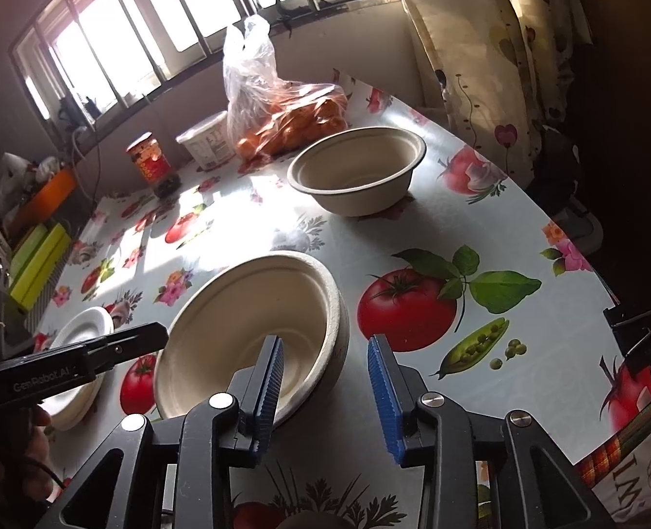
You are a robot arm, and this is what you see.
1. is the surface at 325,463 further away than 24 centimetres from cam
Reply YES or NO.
NO
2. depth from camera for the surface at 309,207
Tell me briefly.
Roughly 32.2 centimetres from the viewpoint.
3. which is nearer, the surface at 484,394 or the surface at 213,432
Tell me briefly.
It's the surface at 213,432.
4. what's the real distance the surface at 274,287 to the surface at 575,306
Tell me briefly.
~20.7 centimetres
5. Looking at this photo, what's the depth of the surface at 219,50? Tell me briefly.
It's roughly 56.3 centimetres from the lens.
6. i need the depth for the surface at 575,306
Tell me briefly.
Estimated at 14.4 centimetres.
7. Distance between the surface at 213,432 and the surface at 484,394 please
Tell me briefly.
Just about 14.2 centimetres.
